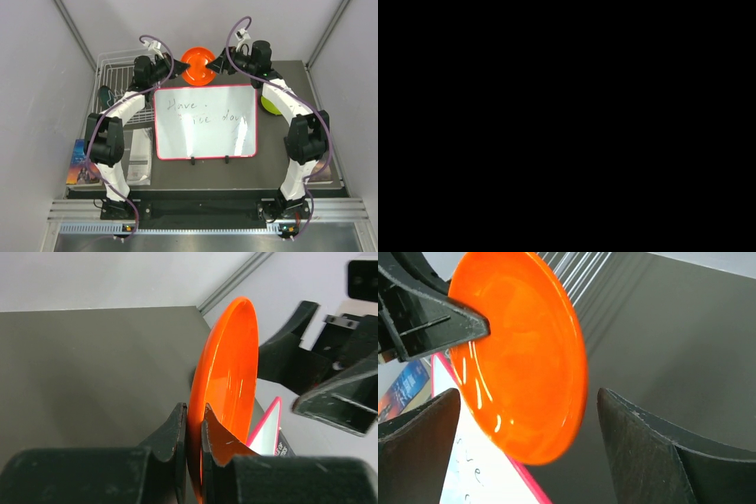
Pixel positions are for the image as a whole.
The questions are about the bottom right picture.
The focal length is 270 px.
How far are the tips of the gripper jaws from the plate @ column 521, row 341? A rough figure will do. 5 cm
